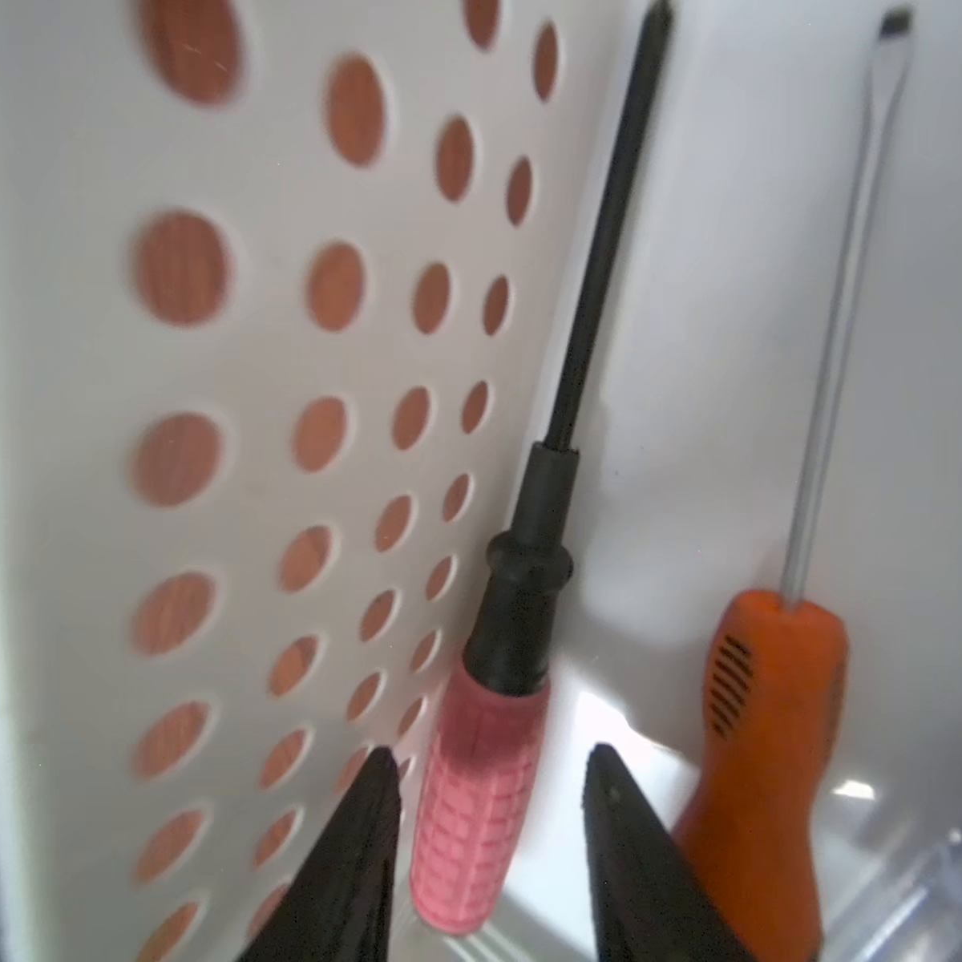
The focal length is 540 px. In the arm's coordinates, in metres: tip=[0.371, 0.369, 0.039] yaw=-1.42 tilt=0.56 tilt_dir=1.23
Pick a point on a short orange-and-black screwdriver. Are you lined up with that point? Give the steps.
Short orange-and-black screwdriver: pixel (775, 669)
Going straight down, the gripper lands at: (501, 758)
Gap right in the picture ≈ 0.042 m
Gap up in the picture ≈ 0.028 m
Picture right, in the arm's axes = (cos(yaw), sin(yaw)) = (cos(-1.42), sin(-1.42)) = (0.150, -0.989)
Picture up, in the arm's axes = (-sin(yaw), cos(yaw)) = (0.989, 0.150)
Move = gap right · picture right + gap up · picture up = 0.042 · (0.150, -0.989) + 0.028 · (0.989, 0.150) = (0.034, -0.037) m
Goal = tip + move = (0.371, 0.369) + (0.034, -0.037) = (0.405, 0.332) m
Length of the move = √(0.034² + (-0.037)²) = 0.050 m
Lined up (within 0.02 m)? 0.050 ≥ 0.02, so no
